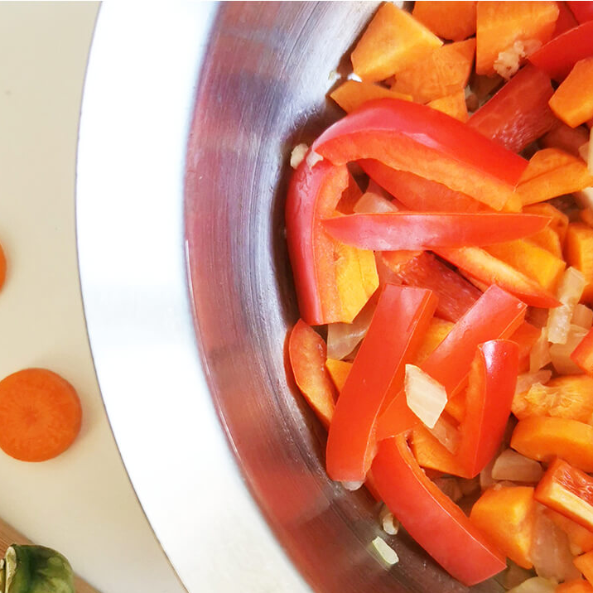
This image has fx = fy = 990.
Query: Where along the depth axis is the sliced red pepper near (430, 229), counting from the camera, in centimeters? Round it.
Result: Approximately 24 centimeters
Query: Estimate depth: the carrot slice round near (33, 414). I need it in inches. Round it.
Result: Approximately 10 inches
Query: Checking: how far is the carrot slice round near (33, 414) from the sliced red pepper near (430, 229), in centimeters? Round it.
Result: Approximately 12 centimeters
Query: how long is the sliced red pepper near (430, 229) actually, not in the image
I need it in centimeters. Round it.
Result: Approximately 5 centimeters
